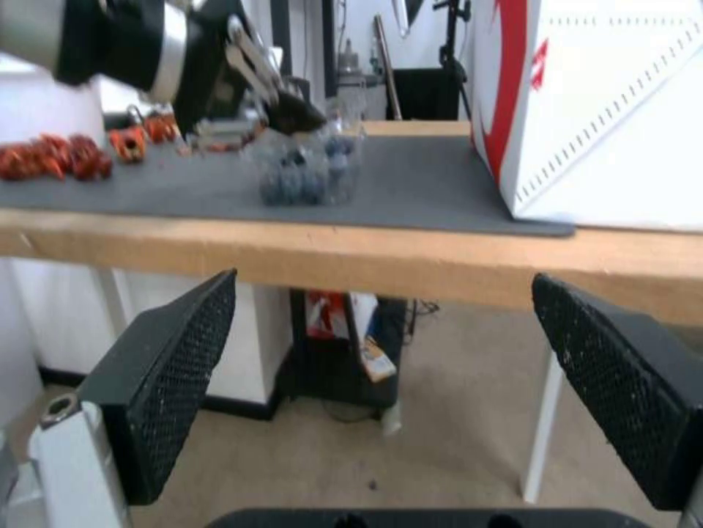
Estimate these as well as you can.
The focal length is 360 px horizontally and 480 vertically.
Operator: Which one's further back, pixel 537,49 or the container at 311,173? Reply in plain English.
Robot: Between pixel 537,49 and the container at 311,173, the more distant from the lens is the container at 311,173.
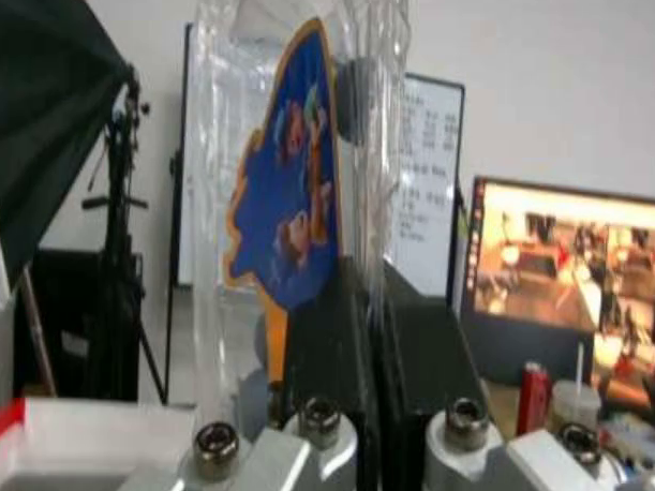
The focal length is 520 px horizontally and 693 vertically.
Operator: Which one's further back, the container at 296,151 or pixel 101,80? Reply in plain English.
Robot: Between the container at 296,151 and pixel 101,80, the more distant from the lens is pixel 101,80.
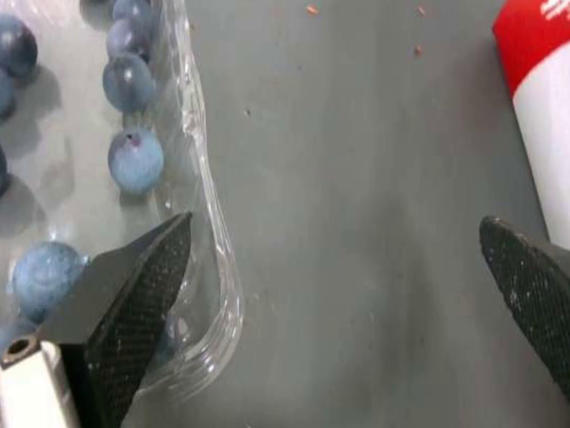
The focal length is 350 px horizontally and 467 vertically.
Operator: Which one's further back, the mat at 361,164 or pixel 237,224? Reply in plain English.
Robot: Between the mat at 361,164 and pixel 237,224, the more distant from the lens is the mat at 361,164.
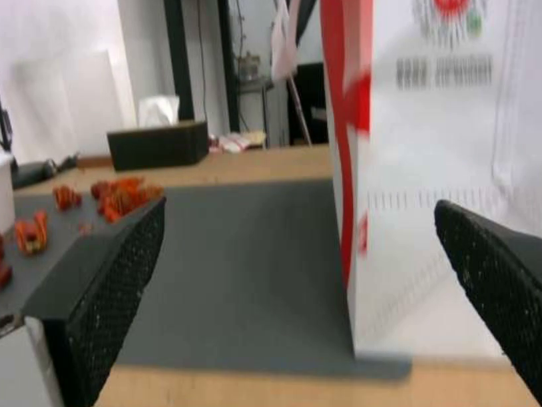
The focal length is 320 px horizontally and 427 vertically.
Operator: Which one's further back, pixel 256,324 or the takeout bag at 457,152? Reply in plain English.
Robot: Between pixel 256,324 and the takeout bag at 457,152, the more distant from the lens is pixel 256,324.
